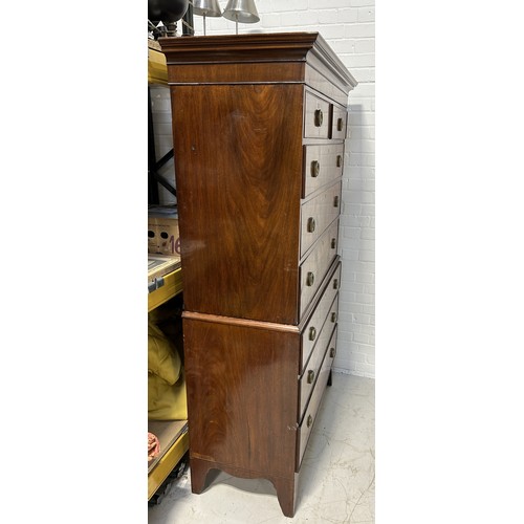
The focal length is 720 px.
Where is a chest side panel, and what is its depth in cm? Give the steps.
Pixel: (240, 198)
Edges: (234, 85), (244, 318)
Apparent span = √((244 − 234)² + (318 − 85)²) = 233 px
Real span ≈ 88.2 cm
Depth = focal length × real span / apparent span = 720 × 88.2 / 233 = 272.5 cm
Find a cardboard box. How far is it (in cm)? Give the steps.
Pixel: (164, 231)
Edges: (161, 205), (165, 254)
Apparent span = √((165 − 161)² + (254 − 205)²) = 49 px
Real span ≈ 20.8 cm
Depth = focal length × real span / apparent span = 720 × 20.8 / 49 = 305.6 cm
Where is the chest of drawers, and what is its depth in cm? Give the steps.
Pixel: (256, 242)
Edges: (260, 37), (281, 506)
Apparent span = √((281 − 260)² + (506 − 37)²) = 469 px
Real span ≈ 183.0 cm
Depth = focal length × real span / apparent span = 720 × 183.0 / 469 = 280.9 cm
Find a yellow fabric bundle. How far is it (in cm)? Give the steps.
Pixel: (165, 377)
Edges: (150, 317), (171, 419)
Apparent span = √((171 − 150)² + (419 − 317)²) = 104 px
Real span ≈ 47.3 cm
Depth = focal length × real span / apparent span = 720 × 47.3 / 104 = 327.5 cm
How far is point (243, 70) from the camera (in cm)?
259.8
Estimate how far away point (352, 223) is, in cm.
392.8
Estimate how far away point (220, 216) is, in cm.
276.0
